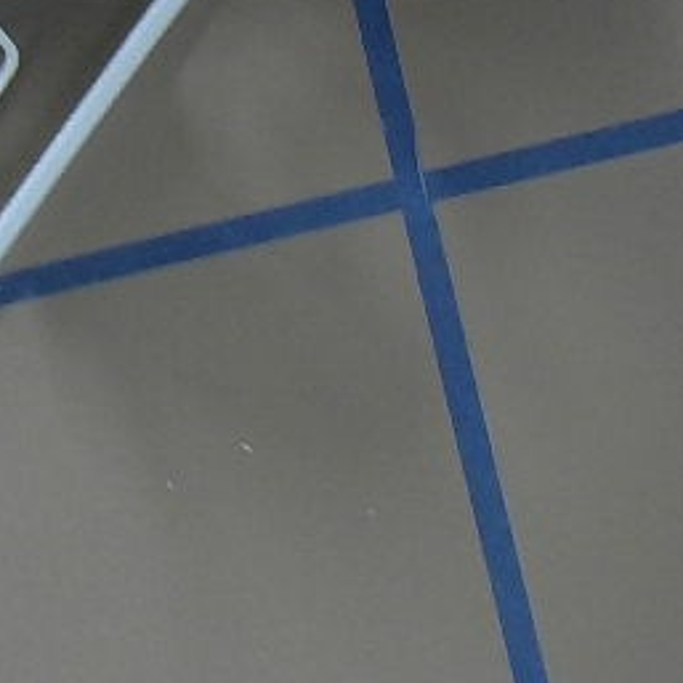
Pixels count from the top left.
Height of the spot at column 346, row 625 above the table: 0.000 m
